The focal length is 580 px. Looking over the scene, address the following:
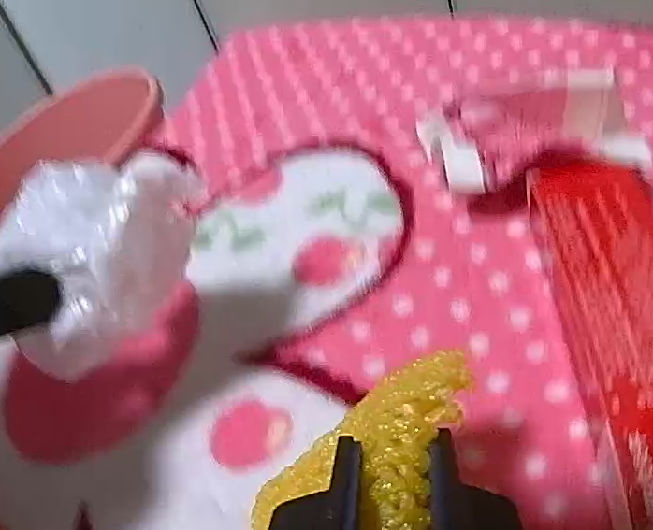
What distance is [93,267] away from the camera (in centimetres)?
15.3

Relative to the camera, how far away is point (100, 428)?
0.725 feet

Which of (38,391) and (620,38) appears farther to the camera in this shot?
(620,38)

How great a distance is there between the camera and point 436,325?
20.5cm

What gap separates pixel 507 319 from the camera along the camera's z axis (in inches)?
7.78

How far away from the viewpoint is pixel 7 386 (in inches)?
9.93

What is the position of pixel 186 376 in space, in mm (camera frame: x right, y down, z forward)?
(-57, 44, 226)

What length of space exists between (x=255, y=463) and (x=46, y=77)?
1.070 meters

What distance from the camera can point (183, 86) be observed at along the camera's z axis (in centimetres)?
100.1

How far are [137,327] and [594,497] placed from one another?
0.147 meters

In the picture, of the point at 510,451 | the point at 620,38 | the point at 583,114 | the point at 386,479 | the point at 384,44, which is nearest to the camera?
the point at 386,479

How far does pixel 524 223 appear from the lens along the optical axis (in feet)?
0.735

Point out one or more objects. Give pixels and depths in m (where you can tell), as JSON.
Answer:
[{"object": "red box", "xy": [647, 332], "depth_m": 0.150}, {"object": "yellow foam net", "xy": [399, 491]}]

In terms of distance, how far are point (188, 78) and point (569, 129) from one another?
0.894 meters

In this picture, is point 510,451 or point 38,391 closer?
point 510,451

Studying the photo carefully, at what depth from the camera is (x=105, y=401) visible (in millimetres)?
230

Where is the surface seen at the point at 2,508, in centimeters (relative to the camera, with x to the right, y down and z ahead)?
(-14.4, 10.2, 20.6)

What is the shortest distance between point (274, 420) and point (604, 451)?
0.113m
